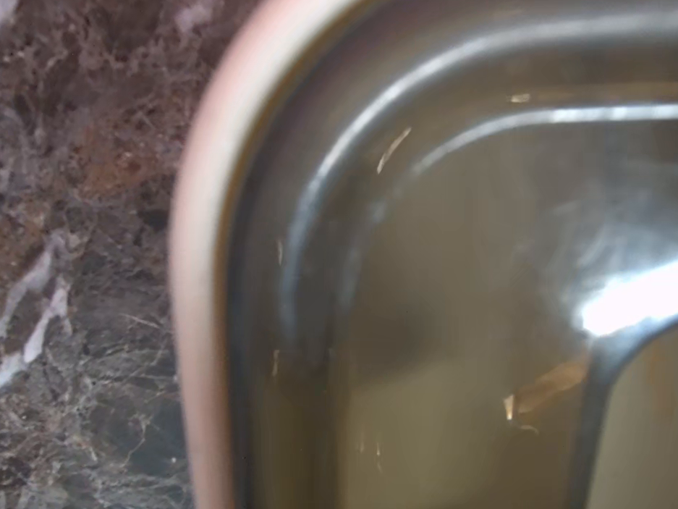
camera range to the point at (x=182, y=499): 146 millimetres
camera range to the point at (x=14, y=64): 116 millimetres
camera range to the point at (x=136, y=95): 115 millimetres
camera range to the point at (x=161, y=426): 139 millimetres
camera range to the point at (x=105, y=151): 119 millimetres
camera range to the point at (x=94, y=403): 140 millimetres
